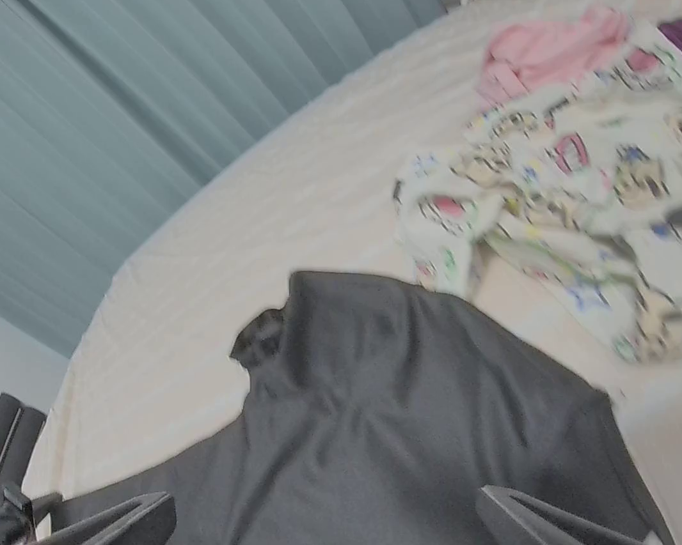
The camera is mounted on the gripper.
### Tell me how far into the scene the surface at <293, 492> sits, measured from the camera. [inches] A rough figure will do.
Maybe 7 in.

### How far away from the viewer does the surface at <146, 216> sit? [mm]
About 1463 mm.

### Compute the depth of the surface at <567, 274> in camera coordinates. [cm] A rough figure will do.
18 cm from the camera.

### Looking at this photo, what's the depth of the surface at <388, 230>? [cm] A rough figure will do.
It's about 33 cm away.

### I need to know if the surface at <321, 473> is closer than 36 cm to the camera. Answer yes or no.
Yes

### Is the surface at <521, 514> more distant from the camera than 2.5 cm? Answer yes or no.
Yes

